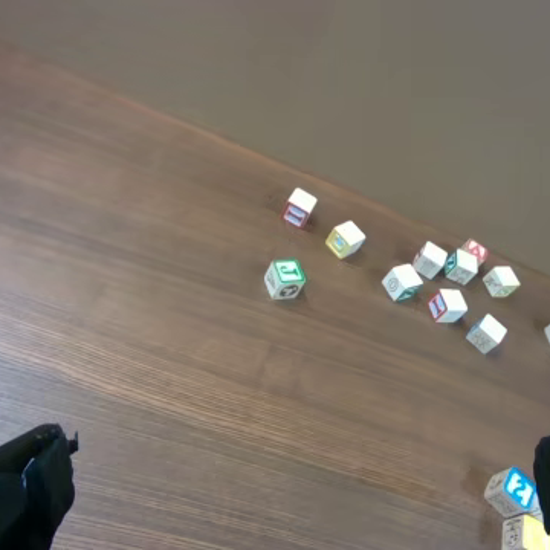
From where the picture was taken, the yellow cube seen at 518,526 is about 0.44 meters away.
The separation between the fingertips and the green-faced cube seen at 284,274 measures 0.42 meters.
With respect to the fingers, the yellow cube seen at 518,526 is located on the right.
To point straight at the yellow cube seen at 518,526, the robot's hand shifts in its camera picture down.
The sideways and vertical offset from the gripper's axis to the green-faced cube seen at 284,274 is 0.03 meters left and 0.15 meters down.
